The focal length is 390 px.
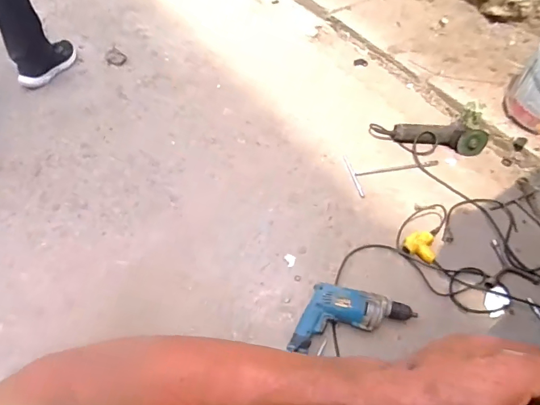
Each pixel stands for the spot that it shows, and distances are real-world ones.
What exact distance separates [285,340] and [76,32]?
5.422 feet

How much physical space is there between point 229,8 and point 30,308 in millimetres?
1602

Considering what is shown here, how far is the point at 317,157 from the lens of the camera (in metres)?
1.301

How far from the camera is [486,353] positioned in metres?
0.235

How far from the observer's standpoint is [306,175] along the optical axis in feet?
4.032

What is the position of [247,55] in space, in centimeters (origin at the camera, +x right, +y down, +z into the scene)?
(-8.9, -59.9, 170.3)

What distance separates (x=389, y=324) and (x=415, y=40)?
4.641ft

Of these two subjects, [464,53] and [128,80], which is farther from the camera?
[464,53]

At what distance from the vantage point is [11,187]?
4.003 ft

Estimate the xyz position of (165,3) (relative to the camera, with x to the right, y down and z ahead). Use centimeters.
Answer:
(-49.4, -94.2, 201.2)

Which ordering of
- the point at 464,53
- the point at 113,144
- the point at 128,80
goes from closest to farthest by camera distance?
the point at 113,144 → the point at 128,80 → the point at 464,53

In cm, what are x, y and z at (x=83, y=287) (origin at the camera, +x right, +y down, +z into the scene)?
(-45.8, 21.2, 96.9)

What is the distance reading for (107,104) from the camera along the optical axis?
1488 mm

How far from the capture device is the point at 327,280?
97.8 centimetres

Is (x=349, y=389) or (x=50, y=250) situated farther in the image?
(x=50, y=250)

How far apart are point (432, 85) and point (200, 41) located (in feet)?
3.273

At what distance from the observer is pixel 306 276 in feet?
3.229

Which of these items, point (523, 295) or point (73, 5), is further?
point (73, 5)

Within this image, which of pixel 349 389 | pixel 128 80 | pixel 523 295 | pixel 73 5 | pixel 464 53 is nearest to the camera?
pixel 349 389

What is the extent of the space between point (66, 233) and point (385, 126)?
1.068 metres

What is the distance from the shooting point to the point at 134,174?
126.8 cm

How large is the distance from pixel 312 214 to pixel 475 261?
0.461 m

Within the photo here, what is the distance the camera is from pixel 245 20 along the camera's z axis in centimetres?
188.8
